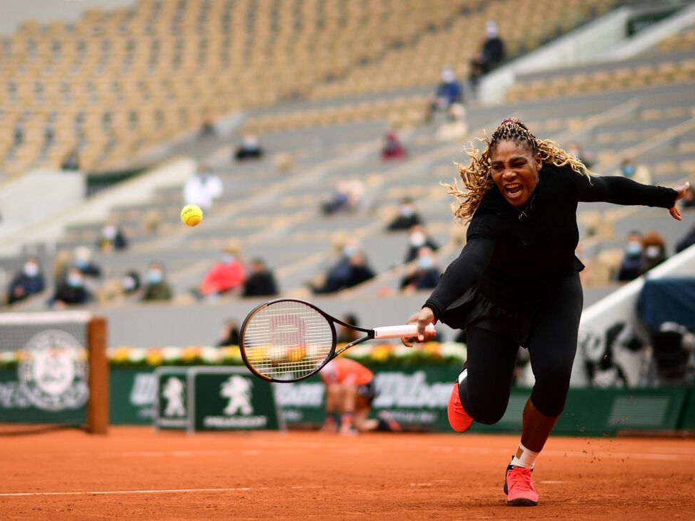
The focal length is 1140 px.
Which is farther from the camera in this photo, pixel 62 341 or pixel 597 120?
pixel 597 120

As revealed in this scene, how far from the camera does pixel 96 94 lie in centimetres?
3302

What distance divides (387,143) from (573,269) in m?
19.6

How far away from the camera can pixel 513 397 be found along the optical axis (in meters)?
15.3

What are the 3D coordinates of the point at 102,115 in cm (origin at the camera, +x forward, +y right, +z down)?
(3252, -700, -415)

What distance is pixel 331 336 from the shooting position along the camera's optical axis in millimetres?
6675

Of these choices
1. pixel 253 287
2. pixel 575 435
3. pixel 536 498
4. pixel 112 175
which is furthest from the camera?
pixel 112 175

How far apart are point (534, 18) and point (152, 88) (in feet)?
36.8

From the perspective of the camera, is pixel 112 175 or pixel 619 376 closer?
pixel 619 376

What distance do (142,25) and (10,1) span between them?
405 cm

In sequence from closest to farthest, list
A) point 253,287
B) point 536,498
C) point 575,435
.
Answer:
1. point 536,498
2. point 575,435
3. point 253,287

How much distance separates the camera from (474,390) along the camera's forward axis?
6.80 metres

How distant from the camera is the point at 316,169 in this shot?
27.2m

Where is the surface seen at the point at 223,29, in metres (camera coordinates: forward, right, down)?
(35.57, -3.86, -7.22)

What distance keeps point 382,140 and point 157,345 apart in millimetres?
9134

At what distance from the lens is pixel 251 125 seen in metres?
32.0

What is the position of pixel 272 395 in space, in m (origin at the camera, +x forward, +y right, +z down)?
(16.18, -1.06, 1.92)

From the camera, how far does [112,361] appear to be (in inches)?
727

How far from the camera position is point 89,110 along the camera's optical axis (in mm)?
32457

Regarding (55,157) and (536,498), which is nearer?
(536,498)

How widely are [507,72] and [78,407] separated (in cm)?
1769

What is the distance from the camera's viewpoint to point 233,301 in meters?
20.2

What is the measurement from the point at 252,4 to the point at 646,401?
82.2 ft
